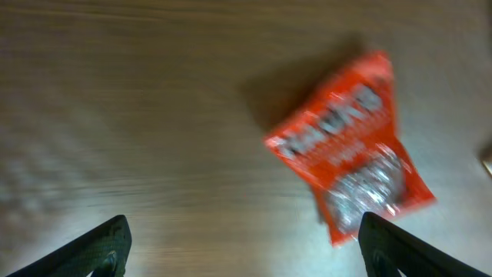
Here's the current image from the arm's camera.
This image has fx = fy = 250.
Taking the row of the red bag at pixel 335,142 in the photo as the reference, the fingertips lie below it.
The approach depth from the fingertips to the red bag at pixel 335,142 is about 11cm.
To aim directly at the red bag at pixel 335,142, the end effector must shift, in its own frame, down.
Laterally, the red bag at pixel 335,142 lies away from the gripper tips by 7cm right.
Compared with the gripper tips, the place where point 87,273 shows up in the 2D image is lower.
